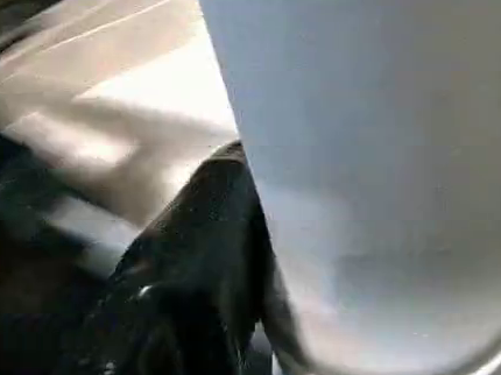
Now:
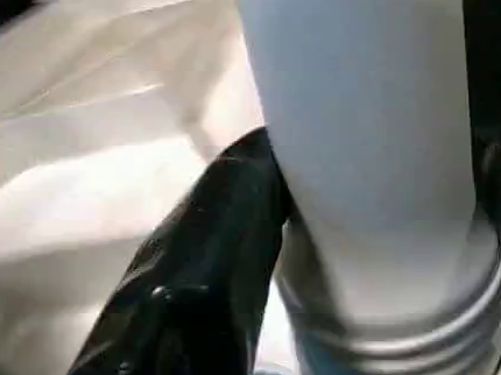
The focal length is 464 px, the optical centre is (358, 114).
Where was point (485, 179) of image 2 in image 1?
on the gripper
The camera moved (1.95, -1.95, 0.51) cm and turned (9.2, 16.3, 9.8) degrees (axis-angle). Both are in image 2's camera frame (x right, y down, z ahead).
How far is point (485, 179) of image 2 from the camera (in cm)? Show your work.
Same point in image 1: it moves with the camera, so can't triangulate
Depth ≈ 7.5 cm
